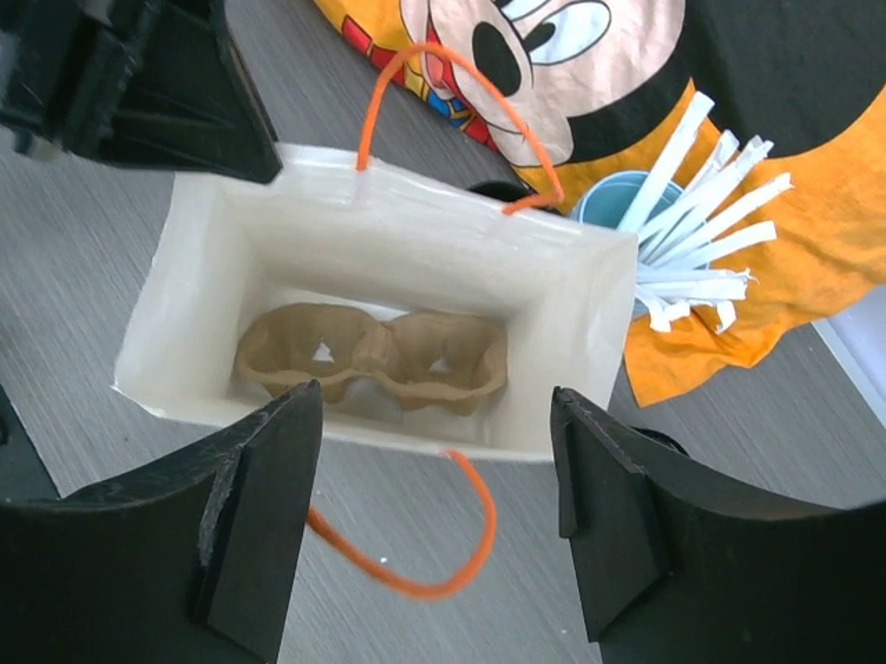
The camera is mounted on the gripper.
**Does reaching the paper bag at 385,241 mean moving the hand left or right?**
left

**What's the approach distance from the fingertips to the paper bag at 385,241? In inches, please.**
6.7 inches

